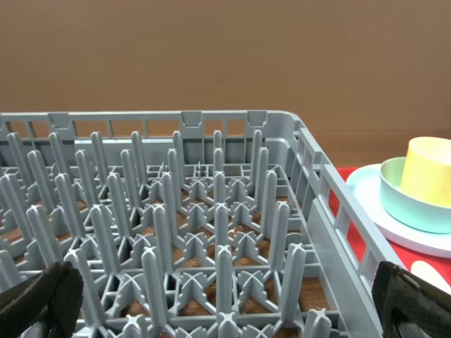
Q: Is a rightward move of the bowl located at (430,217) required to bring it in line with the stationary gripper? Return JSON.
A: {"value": false}
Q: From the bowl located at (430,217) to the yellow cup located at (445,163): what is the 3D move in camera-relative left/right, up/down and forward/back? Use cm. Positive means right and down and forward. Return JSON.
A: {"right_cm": 0.8, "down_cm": -5.9, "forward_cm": -1.3}
